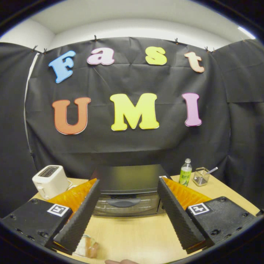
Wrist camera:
viewer distance to the toaster oven at column 126, row 190	34 centimetres
pixel column 64, row 149 depth value	76 centimetres
the green-labelled bottle at column 185, row 172 depth (from camera)	54 centimetres
shallower of the white toaster at column 50, row 180 and pixel column 87, row 188	pixel column 87, row 188
